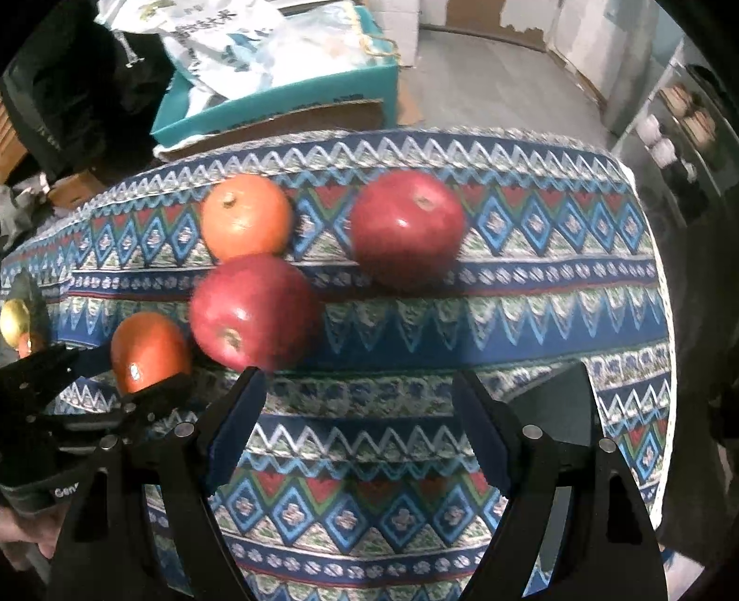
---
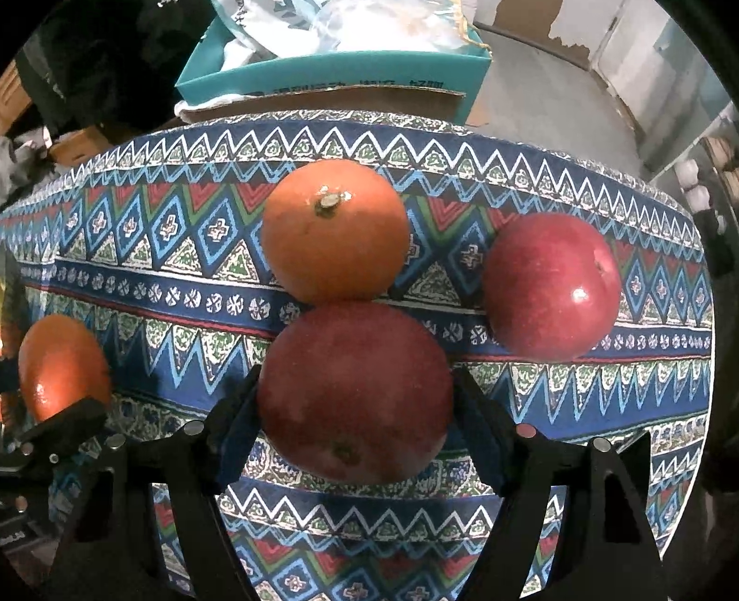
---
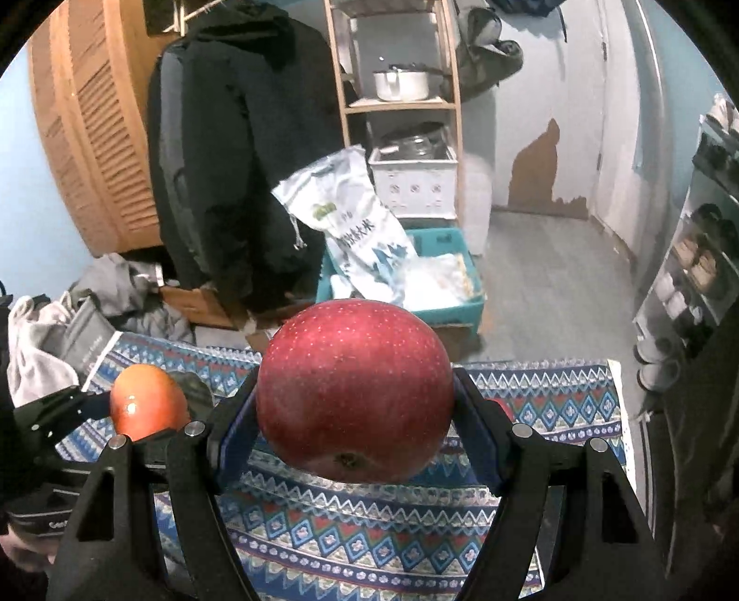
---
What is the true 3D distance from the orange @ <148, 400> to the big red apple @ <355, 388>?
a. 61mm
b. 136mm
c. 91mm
b

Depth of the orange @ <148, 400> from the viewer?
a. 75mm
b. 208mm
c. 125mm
c

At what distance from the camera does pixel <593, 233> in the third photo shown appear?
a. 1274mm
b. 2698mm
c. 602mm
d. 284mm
a

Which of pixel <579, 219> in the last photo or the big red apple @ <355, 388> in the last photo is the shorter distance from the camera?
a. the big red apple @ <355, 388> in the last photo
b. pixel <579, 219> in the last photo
a

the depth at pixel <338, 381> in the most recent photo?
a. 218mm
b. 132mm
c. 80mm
c

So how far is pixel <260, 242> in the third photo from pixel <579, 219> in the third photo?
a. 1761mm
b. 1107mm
a

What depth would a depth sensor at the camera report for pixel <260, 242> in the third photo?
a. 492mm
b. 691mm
b

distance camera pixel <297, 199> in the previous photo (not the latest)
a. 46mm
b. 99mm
b

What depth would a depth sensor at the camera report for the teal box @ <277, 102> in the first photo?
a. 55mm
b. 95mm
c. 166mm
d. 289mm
d

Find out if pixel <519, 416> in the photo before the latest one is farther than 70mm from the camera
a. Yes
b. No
a

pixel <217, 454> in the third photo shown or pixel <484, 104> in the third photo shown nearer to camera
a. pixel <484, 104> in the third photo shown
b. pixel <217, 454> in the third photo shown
b

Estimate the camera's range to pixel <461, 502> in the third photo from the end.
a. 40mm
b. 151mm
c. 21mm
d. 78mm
b

